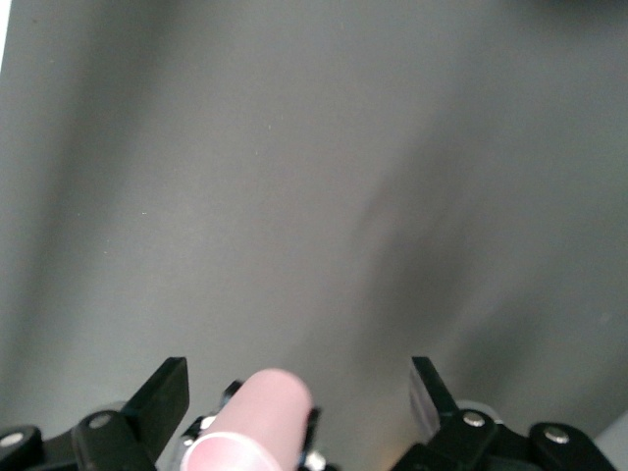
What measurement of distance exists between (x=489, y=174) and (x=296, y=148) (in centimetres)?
28.9

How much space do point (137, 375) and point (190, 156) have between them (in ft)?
1.451

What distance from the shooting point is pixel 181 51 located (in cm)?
51.7

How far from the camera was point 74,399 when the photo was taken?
74.9cm

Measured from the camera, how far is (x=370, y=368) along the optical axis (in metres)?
0.699

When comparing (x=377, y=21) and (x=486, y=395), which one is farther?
(x=486, y=395)

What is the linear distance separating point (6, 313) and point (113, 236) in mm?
269

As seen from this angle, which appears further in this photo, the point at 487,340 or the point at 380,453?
the point at 380,453

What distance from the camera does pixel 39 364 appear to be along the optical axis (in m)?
0.717

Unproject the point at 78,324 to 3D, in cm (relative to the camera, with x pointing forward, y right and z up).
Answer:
(68.2, -43.3, -15.8)

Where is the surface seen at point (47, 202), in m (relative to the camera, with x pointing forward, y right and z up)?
(0.599, -0.429, 0.055)

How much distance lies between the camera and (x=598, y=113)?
0.530 metres

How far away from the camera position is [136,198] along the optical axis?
1.949 ft

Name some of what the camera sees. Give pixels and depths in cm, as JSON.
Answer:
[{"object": "cup", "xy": [258, 416], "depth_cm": 23.6}]

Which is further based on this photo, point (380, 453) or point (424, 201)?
point (380, 453)

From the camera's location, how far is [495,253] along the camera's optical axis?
2.000ft

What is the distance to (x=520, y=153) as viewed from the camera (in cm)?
55.4

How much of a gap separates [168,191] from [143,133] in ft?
0.299
